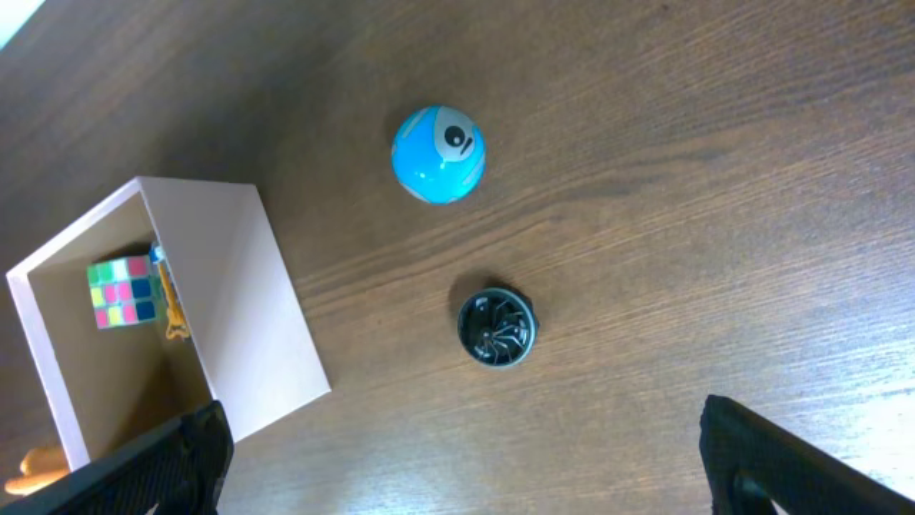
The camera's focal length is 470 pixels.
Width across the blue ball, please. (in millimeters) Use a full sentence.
Width-wise, the blue ball comes in at 57 mm.
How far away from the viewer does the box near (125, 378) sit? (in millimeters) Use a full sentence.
The box near (125, 378) sits 420 mm from the camera.
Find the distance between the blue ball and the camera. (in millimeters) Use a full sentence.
The photo places the blue ball at a depth of 272 mm.
